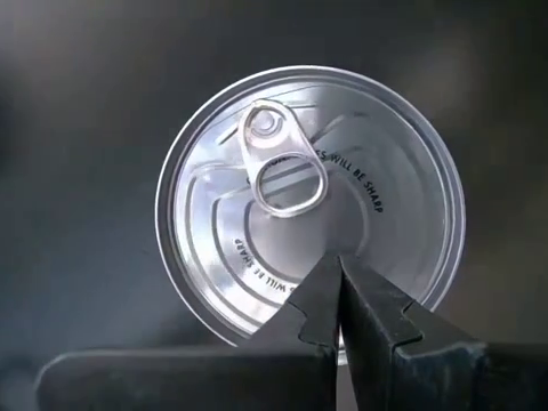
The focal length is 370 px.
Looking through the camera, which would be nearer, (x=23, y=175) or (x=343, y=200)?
(x=343, y=200)

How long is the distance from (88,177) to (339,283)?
0.333 ft

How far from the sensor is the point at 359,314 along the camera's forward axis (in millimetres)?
76

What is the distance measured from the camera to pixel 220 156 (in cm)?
12.3

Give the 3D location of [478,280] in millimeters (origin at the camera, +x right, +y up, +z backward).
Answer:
(73, -27, -124)

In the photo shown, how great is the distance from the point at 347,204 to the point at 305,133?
0.03m

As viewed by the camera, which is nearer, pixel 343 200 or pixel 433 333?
pixel 433 333

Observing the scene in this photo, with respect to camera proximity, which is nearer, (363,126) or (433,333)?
(433,333)

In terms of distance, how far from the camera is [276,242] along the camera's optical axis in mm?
124

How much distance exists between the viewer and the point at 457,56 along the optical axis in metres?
0.11

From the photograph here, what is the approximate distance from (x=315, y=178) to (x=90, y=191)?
82 millimetres

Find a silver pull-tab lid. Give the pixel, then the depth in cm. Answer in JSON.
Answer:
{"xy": [308, 217], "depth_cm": 12.1}

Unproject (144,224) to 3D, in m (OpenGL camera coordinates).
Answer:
(-0.047, -0.007, -0.139)

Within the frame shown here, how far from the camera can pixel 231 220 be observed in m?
0.13

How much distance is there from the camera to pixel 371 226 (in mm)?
120

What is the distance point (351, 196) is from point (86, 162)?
3.67 inches

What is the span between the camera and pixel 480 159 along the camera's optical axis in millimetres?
113

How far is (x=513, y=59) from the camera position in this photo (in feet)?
0.34
